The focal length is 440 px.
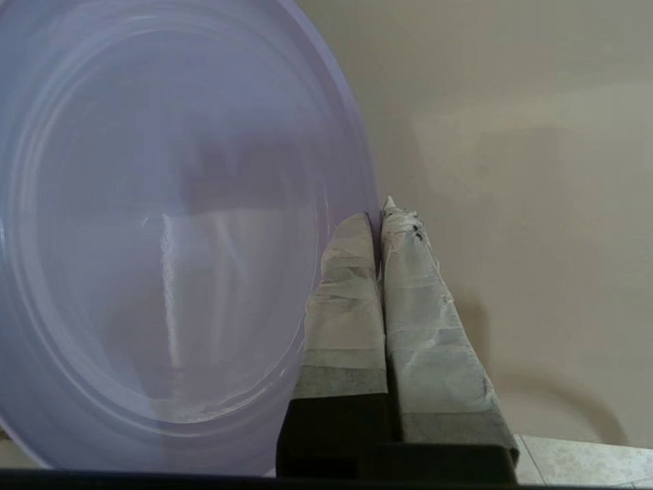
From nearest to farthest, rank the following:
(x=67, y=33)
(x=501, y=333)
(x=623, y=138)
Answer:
(x=623, y=138) < (x=501, y=333) < (x=67, y=33)

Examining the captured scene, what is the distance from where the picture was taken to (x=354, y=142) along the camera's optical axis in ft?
0.464

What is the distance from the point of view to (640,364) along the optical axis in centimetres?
12.6

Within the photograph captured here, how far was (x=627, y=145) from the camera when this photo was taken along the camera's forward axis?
0.117 metres

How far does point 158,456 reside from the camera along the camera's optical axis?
17.9cm

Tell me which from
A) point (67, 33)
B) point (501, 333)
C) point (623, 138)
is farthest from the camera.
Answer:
point (67, 33)

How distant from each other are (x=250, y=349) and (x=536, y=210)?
4.62 inches

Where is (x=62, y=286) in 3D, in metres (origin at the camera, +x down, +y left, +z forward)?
(0.018, 0.115, 0.193)

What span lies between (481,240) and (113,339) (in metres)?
0.158

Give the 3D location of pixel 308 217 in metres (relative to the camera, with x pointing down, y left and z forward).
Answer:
(-0.010, 0.006, 0.161)

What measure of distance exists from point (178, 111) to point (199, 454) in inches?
5.31

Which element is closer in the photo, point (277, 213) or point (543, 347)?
point (543, 347)

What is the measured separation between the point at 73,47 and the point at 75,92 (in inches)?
0.67

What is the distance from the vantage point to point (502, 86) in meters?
0.126

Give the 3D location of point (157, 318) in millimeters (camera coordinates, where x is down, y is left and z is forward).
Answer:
(31, 72, 187)

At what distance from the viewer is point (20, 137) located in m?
0.182

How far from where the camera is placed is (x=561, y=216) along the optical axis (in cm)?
12.6

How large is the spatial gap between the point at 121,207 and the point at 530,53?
163 mm

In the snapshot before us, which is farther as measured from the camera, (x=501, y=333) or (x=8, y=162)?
(x=8, y=162)

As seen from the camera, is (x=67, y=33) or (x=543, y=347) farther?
(x=67, y=33)

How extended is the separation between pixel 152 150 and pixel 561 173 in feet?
0.489

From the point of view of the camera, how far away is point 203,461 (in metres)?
0.172

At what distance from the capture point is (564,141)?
0.402ft
